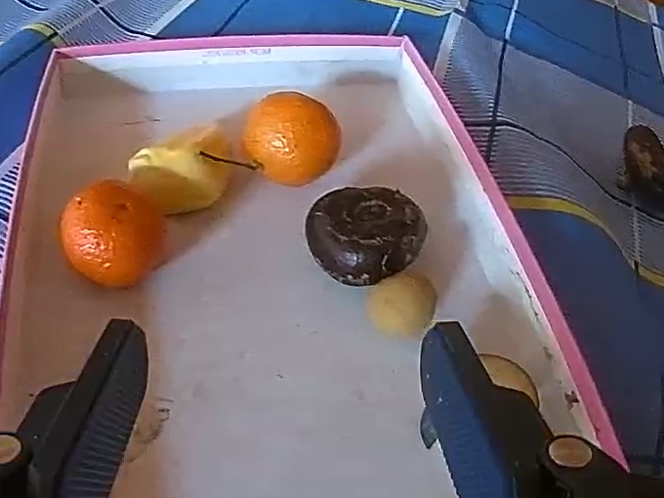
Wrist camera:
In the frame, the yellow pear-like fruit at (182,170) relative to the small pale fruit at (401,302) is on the left.
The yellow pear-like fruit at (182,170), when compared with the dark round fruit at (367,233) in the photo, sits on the left.
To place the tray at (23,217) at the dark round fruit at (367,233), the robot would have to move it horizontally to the right in the image.
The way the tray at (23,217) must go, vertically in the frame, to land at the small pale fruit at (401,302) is down.
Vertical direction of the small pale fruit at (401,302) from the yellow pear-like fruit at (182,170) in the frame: down
